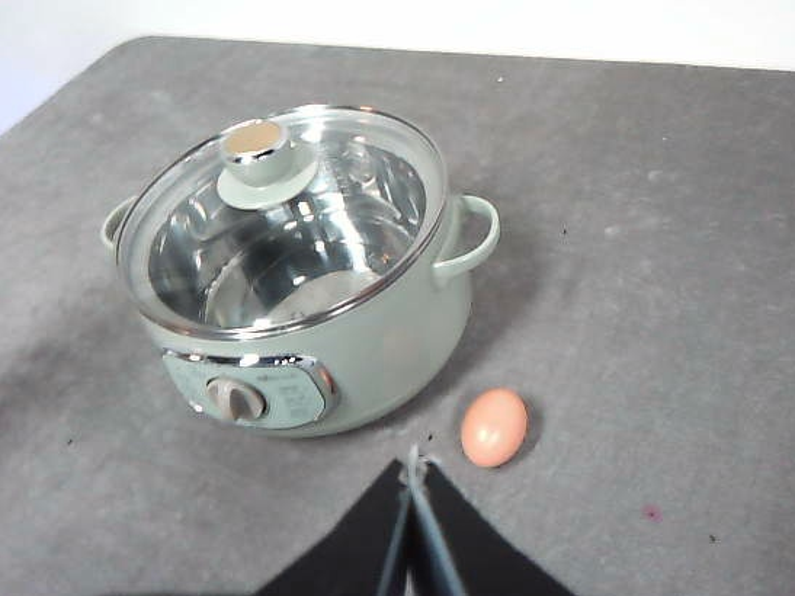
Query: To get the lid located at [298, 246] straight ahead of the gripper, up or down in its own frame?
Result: down
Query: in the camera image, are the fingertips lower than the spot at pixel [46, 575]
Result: no
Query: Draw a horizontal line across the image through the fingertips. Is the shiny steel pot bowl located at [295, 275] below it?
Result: no
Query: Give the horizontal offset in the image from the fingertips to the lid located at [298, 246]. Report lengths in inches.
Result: left 3.9 inches
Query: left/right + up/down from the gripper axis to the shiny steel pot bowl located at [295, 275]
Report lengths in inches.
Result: left 4.1 inches; down 2.9 inches
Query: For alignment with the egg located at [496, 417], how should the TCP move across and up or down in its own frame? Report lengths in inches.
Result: right 2.1 inches; down 5.2 inches
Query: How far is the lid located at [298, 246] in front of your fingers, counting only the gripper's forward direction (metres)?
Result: 0.424 metres
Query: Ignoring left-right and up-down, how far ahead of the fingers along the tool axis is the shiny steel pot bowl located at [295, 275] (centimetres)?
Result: 42.9 centimetres
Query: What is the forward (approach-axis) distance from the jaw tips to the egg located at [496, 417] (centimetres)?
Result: 27.7 centimetres
